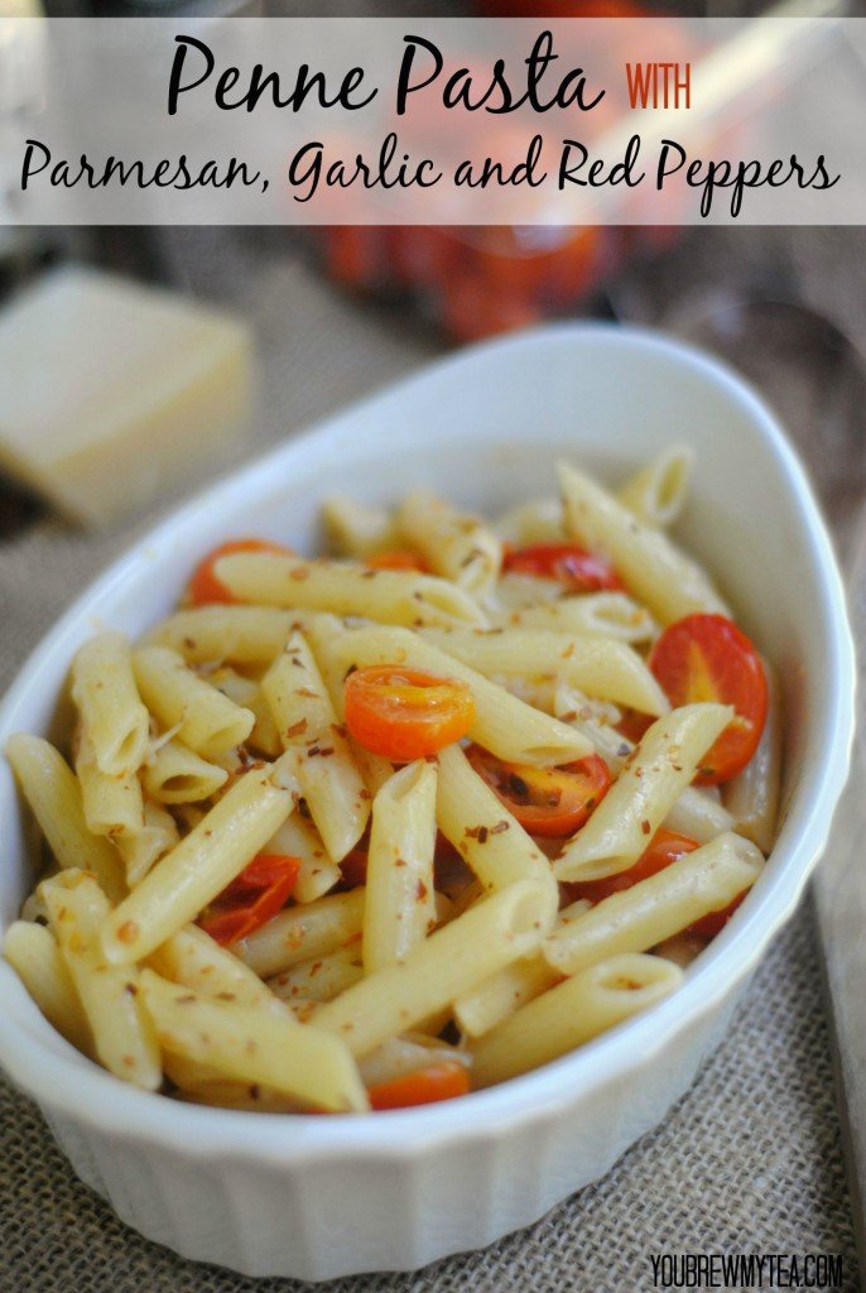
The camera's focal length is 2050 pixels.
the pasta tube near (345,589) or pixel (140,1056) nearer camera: pixel (140,1056)
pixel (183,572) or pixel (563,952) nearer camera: pixel (563,952)
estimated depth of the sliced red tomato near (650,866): 0.353 m
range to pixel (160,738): 0.357 m
